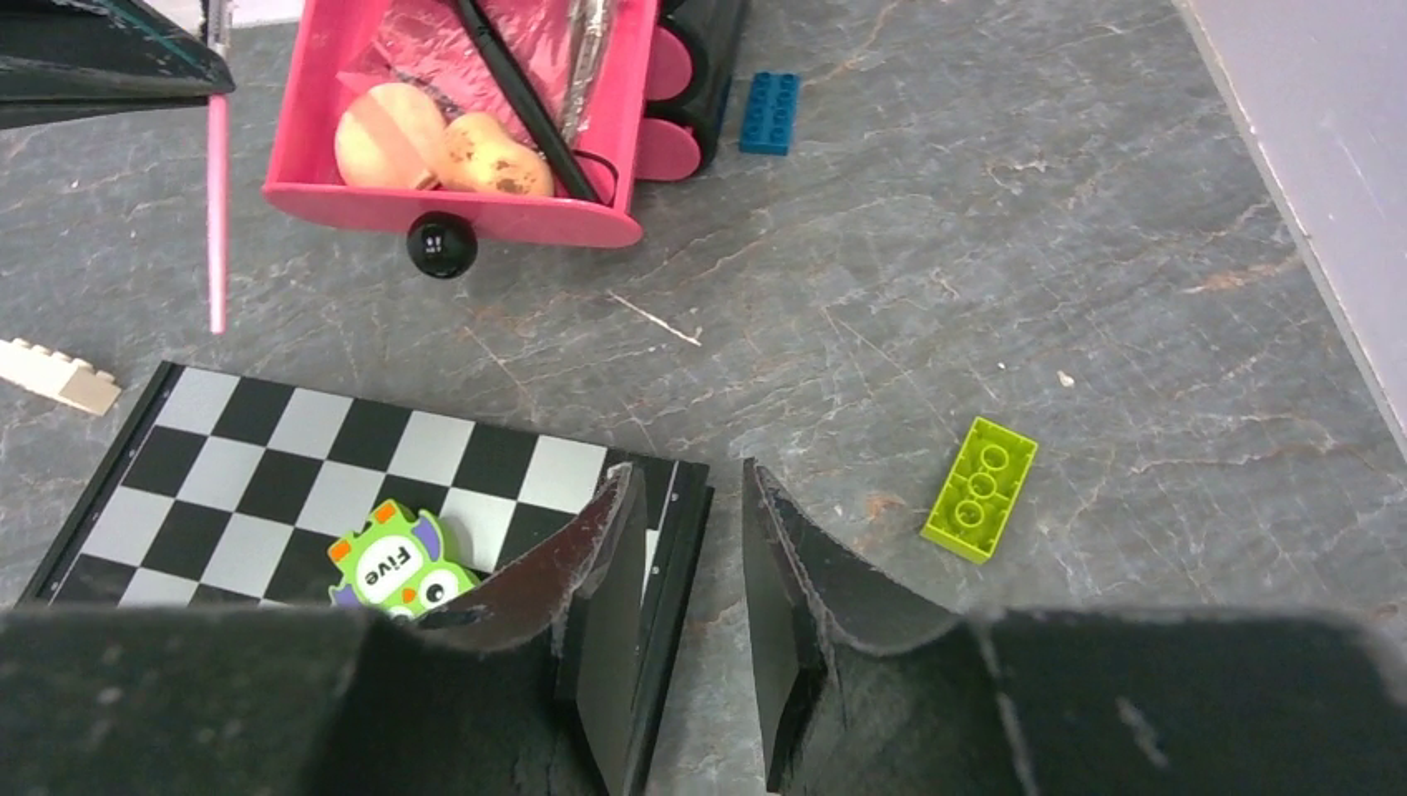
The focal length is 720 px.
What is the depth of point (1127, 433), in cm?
36.9
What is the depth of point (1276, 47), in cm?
45.7
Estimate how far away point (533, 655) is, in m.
0.05
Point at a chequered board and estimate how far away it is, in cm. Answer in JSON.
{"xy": [261, 463], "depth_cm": 36.6}
